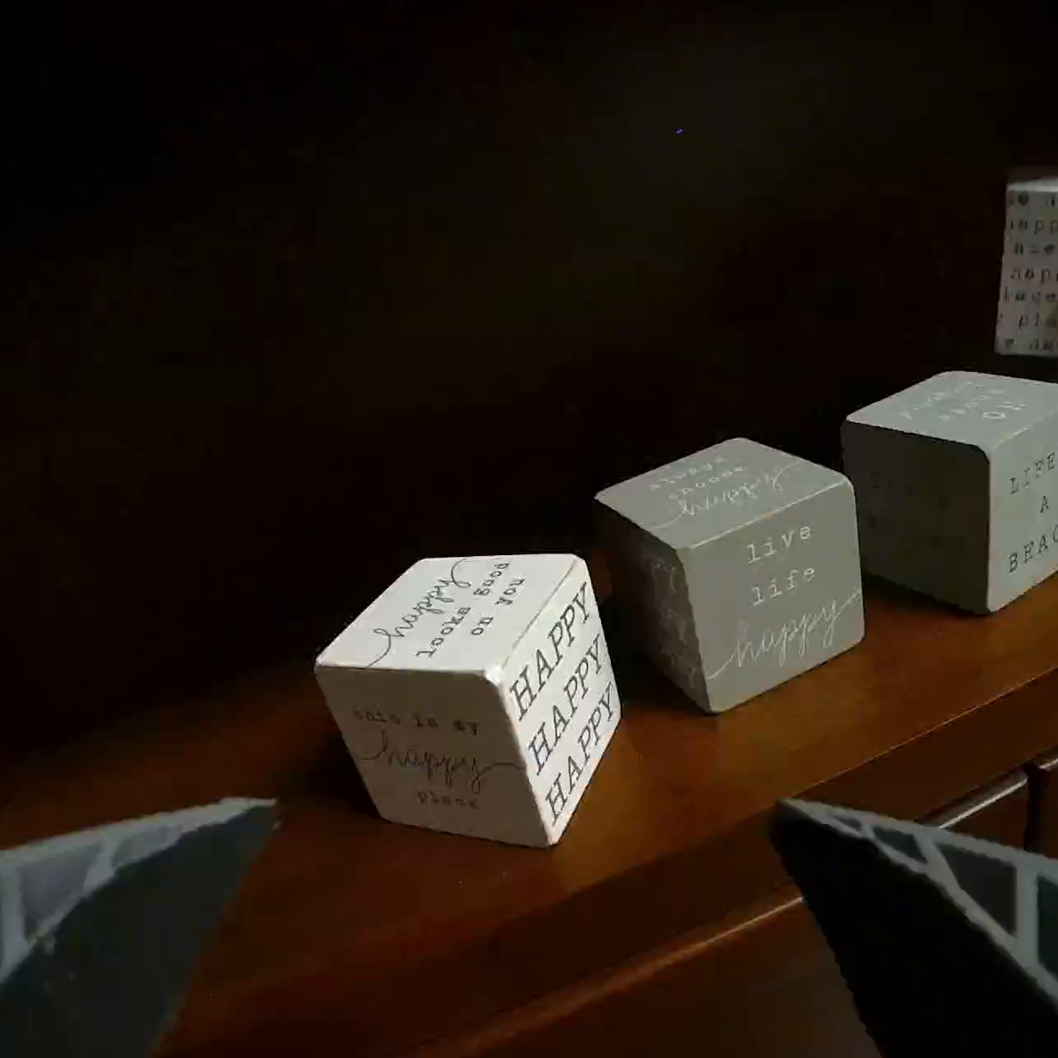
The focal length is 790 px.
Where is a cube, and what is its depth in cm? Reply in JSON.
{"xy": [471, 694], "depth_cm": 25.1}
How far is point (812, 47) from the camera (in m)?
0.443
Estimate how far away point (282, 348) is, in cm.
44.3
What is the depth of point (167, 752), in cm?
40.6
